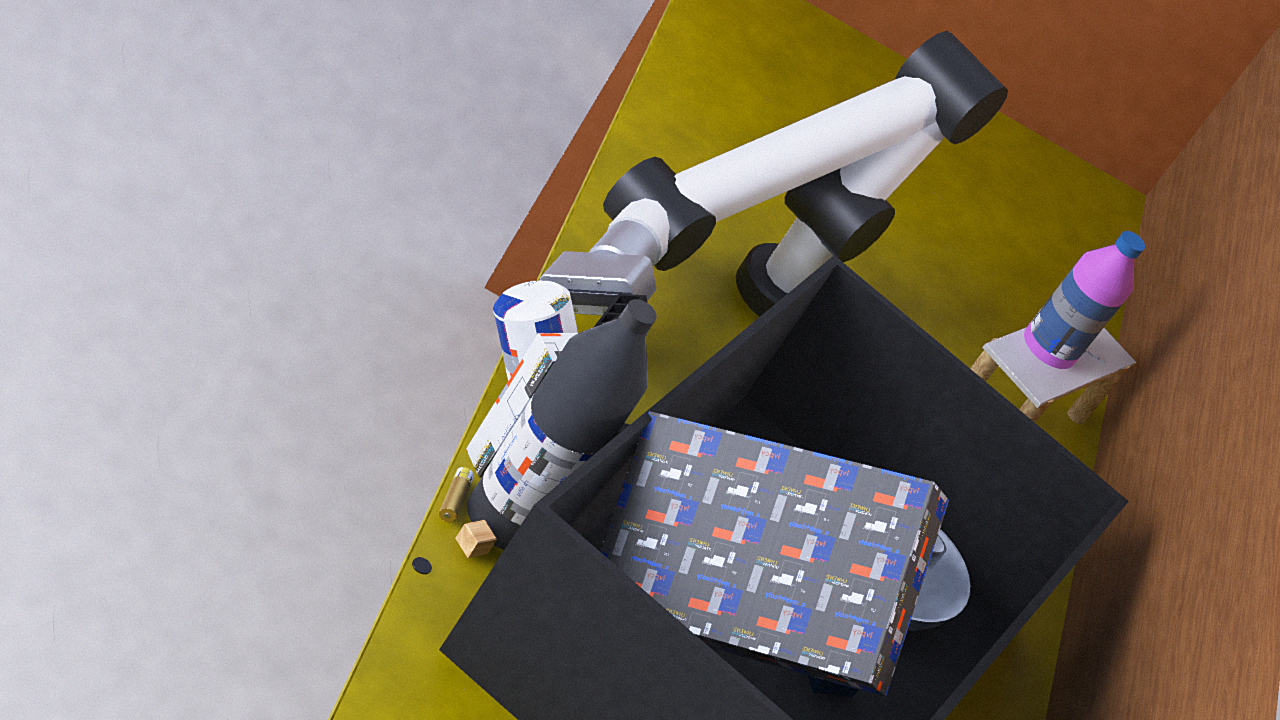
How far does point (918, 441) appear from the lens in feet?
10.18

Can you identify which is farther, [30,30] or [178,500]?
[30,30]

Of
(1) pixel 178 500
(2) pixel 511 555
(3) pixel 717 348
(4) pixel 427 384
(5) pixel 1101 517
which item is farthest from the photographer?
(4) pixel 427 384

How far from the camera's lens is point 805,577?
8.725 ft

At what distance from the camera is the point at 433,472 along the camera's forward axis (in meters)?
3.92

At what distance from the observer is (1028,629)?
3.15 m

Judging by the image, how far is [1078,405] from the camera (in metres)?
3.44

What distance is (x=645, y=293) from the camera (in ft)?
9.97

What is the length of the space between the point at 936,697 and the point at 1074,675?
156 millimetres

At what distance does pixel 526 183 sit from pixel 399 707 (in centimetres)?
185.2

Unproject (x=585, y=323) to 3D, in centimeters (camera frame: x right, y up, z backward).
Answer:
(-5.9, 4.0, -316.9)

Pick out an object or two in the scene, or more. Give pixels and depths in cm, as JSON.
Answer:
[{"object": "bottle", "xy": [566, 419], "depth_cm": 276.0}, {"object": "coin", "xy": [422, 565], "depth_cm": 281.1}]

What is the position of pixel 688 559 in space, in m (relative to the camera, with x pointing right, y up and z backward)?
(0.045, -0.185, -2.703)

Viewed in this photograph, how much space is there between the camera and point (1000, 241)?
363.7 centimetres

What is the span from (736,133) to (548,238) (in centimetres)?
66.0

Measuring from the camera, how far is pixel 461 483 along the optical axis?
2887 millimetres

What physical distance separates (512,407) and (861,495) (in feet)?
1.30

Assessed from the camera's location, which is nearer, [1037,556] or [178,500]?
[1037,556]
